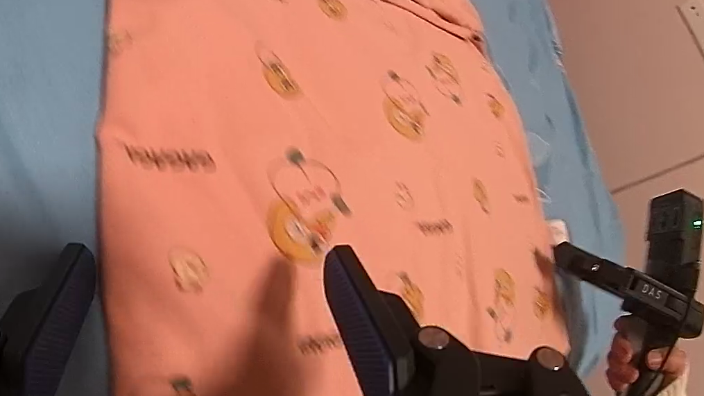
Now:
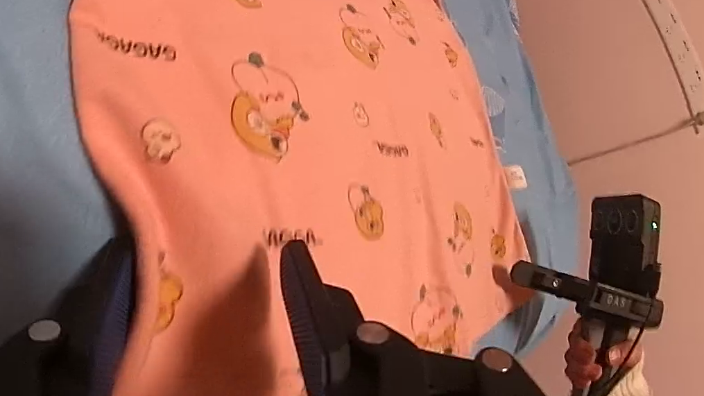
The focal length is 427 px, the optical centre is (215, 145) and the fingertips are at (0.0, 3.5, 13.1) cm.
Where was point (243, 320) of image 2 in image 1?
out of view
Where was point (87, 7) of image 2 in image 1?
[115, 122]
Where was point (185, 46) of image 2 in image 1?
[221, 151]
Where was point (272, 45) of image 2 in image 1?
[311, 135]
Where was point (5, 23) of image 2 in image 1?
[32, 140]
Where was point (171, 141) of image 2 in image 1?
[203, 269]
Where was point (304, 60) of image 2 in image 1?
[345, 146]
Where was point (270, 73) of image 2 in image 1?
[310, 169]
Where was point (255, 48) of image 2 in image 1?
[293, 143]
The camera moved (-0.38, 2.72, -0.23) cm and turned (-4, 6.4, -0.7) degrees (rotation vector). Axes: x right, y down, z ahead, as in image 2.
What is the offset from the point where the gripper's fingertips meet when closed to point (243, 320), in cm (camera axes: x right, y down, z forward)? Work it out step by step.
Match in image 1: out of view, so can't triangulate
Depth ≈ 12.1 cm
Right of the camera ≈ 0.8 cm
Down from the camera ≈ 5.3 cm
Offset = (right, down, depth) − fingertips = (0.8, 5.3, 12.1) − (0.0, 3.5, 13.1) = (0.8, 1.8, -1.0) cm
Between the fingers? maybe
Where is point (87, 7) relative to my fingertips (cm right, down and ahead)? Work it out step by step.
Match in image 1: (115, 122)
Lens distortion: too large to triangulate
Depth ≈ 12.9 cm
Right of the camera ≈ -4.2 cm
Down from the camera ≈ -4.5 cm
Offset = (right, down, depth) − fingertips = (-4.2, -4.5, 12.9) − (0.0, 3.5, 13.1) = (-4.2, -8.0, -0.2) cm
Between the fingers? no
